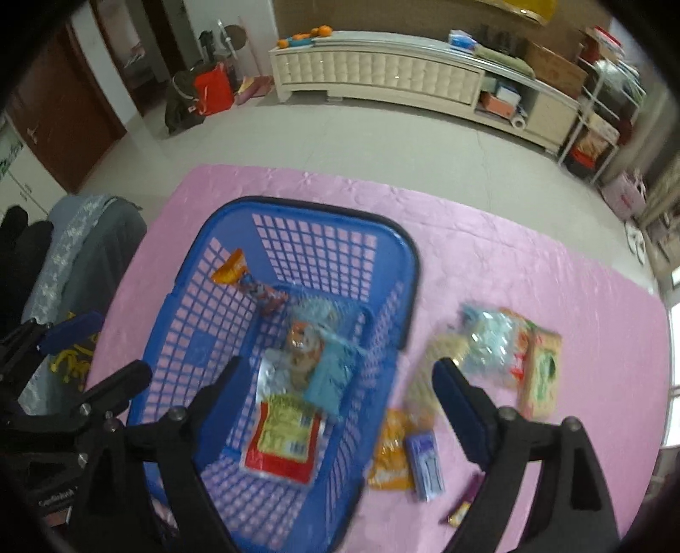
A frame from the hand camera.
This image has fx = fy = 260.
From the camera, how far is the red-and-yellow packet at [282, 443]? (in metres)

0.225 m

Could you estimate how far the blue basket at [407, 264] is from the camera? (in metres)

0.168 m

Distance of the spot at [256, 155] from camera < 2 m? (yes/no)

yes

Estimate the camera's range to the spot at [145, 254]. (in metres)

0.346 m

Quick one: depth of the orange packet at [389, 453]? (in metres)

0.220 m

What's the 3D distance the blue basket at [407, 264] to the green flat box at [542, 378]? (in metres)

0.232 m

Looking at this photo, what's the depth of the green flat box at [542, 378]? (in metres)

0.222 m

Tell me how far into the scene the cartoon-printed pouch at [316, 357] sits, measured from the camera. (in metres)

0.220 m

